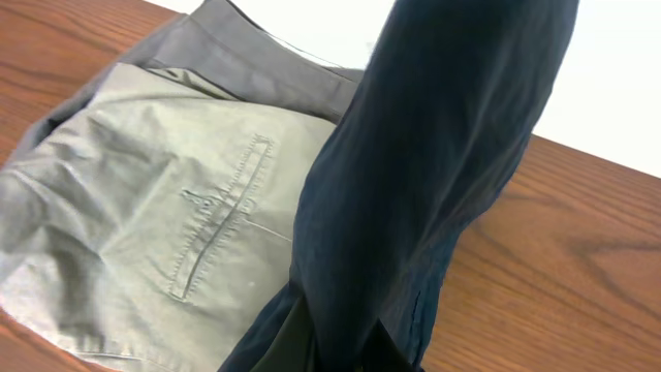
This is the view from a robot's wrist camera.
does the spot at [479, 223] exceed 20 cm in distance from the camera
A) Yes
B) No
A) Yes
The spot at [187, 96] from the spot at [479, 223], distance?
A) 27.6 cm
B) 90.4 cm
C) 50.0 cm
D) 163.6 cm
A) 27.6 cm
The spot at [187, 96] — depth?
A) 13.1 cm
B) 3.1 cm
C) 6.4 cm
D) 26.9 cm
D) 26.9 cm
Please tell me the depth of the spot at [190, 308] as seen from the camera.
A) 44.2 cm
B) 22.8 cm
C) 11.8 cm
B) 22.8 cm
